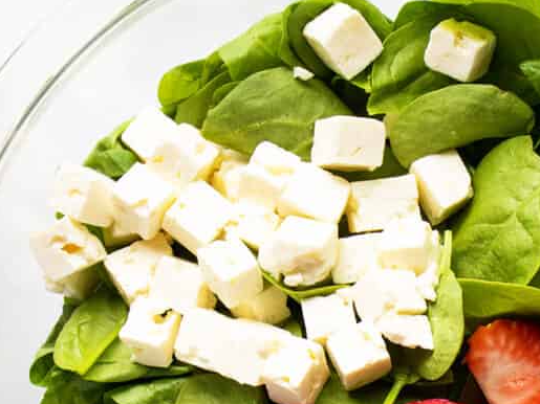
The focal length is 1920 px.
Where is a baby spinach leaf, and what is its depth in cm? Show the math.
Location: (273, 112)
Endpoints: (207, 124), (339, 101)
Apparent span = √((339 - 207)² + (124 - 101)²) = 134 px
True span ≈ 3.6 cm
Distance from the camera = focal length · true span / apparent span = 1920 · 3.6 / 134 = 51.6 cm
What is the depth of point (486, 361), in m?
0.494
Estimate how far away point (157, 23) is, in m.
0.557
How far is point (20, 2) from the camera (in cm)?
56.4
